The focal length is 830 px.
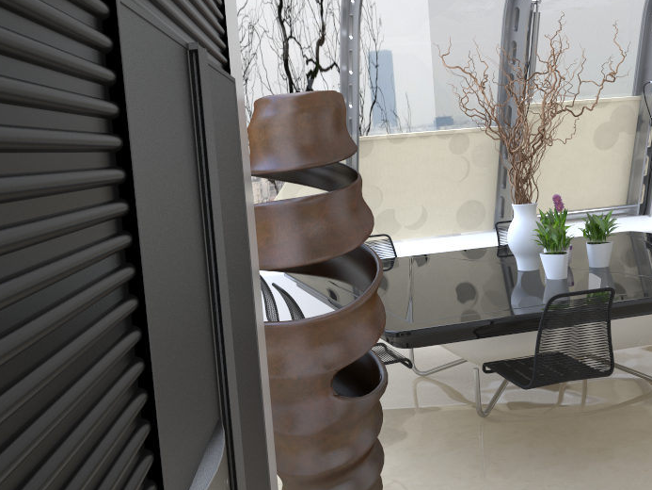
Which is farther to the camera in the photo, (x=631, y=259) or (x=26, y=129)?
(x=631, y=259)

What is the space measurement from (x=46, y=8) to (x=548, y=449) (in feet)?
13.7

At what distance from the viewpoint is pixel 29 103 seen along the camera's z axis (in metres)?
0.55

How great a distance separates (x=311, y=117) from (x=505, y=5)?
5321 millimetres

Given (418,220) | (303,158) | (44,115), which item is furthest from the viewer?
(418,220)

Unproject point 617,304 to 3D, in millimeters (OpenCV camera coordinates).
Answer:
(1470, 300, 4218)

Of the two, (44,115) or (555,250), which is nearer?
(44,115)

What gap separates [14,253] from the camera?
0.52 metres

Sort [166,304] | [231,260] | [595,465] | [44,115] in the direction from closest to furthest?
[44,115]
[166,304]
[231,260]
[595,465]

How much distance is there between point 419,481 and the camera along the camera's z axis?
4.10 meters

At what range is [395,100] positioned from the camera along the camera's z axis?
7.51m

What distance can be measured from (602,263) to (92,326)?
197 inches

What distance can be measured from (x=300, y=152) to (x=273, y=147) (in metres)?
0.10

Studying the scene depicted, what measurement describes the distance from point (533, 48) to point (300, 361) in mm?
5461

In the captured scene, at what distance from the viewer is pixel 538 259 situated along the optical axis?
5375 mm

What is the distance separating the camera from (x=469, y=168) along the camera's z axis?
7883 mm

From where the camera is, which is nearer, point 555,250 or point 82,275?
point 82,275

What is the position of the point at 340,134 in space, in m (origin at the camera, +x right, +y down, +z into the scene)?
(0.05, -0.37, 2.75)

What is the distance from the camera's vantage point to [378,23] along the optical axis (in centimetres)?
720

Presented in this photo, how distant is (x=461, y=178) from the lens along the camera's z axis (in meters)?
7.91

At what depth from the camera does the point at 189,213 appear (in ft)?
3.67

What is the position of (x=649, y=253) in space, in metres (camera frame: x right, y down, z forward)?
(2.22, 0.05, 5.73)

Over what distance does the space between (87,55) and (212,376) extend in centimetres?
60
